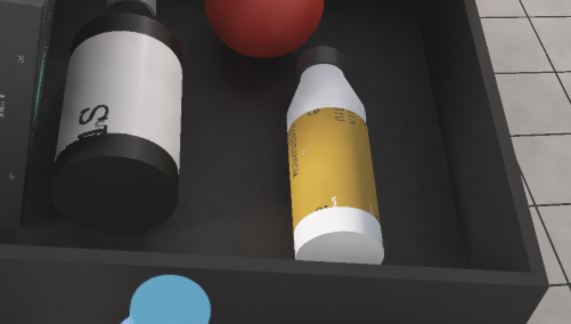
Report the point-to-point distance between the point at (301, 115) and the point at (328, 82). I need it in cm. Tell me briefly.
Looks like 2.8 cm.
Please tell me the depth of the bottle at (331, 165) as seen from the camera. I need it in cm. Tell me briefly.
Close to 52.2 cm.
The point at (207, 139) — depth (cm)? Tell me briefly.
Its depth is about 58.0 cm.
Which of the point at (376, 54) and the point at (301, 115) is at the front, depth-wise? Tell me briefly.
It looks like the point at (301, 115) is nearer.
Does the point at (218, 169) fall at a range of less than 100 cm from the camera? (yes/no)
Yes
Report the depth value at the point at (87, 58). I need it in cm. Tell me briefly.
About 52.9 cm from the camera.
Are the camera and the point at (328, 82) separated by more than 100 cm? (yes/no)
No
